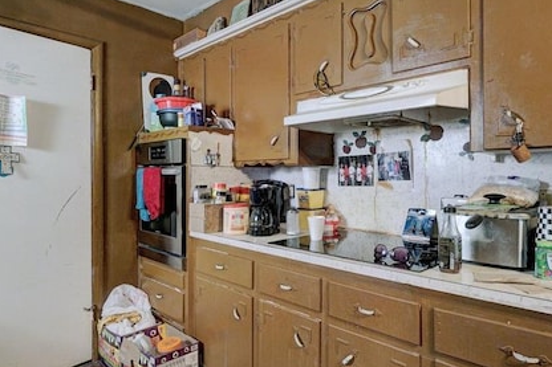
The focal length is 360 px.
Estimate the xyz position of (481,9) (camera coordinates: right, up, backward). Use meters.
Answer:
(0.78, 0.66, -1.29)

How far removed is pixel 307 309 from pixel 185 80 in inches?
81.4

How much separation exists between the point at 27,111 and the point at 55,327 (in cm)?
137

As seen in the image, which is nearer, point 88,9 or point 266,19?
point 266,19

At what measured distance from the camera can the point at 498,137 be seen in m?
1.25

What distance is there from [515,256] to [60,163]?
8.55 ft

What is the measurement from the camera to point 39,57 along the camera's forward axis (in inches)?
94.7

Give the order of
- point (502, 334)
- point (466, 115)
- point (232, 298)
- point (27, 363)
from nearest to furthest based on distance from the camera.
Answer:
point (502, 334) < point (466, 115) < point (232, 298) < point (27, 363)

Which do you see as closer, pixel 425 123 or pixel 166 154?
pixel 425 123

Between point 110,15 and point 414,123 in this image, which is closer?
point 414,123

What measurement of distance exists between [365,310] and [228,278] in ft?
2.87

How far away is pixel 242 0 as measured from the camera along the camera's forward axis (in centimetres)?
256

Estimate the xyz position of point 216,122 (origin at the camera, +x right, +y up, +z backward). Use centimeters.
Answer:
(-38, 41, -245)

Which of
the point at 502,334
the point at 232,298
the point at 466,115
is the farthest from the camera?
the point at 232,298

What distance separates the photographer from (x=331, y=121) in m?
1.81

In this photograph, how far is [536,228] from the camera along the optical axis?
127 centimetres

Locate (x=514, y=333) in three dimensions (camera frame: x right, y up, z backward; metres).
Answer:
(0.72, -0.45, -1.02)

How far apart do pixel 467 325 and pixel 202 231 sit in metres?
1.54

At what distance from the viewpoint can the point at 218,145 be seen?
94.5 inches

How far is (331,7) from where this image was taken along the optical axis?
5.94 feet

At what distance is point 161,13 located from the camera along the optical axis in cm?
296

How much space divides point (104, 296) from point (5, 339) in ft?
1.78

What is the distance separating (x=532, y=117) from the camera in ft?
3.83
